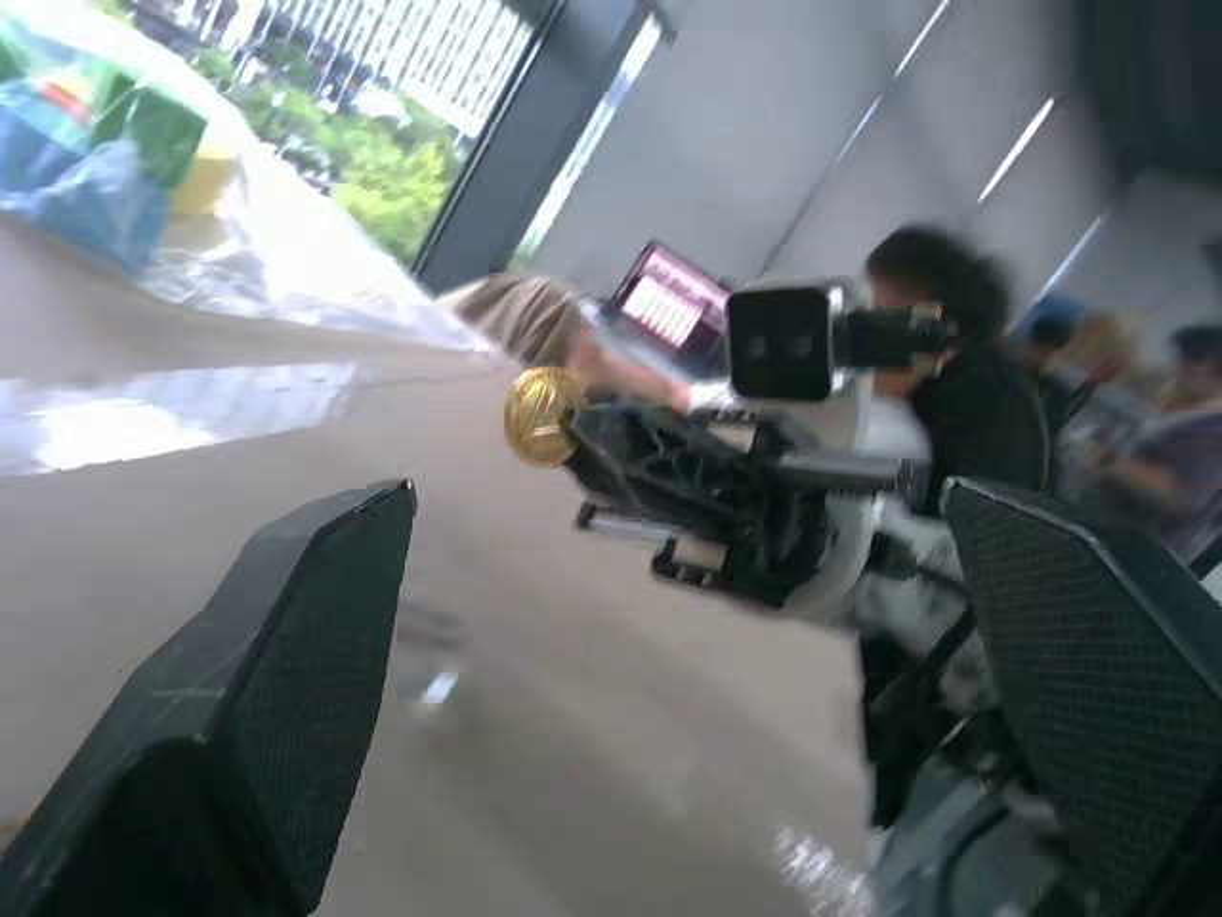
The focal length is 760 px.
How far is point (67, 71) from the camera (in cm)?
42.7
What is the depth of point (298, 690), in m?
0.067
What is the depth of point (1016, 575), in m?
0.085
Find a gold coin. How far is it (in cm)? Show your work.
Location: (545, 396)
Opposite edges: (533, 465), (550, 367)
Apparent size = √((550 − 533)² + (465 − 367)²) = 99 px
True size ≈ 2.6 cm
Depth = focal length × true size ÷ apparent size = 760 × 2.6 ÷ 99 = 20.0 cm
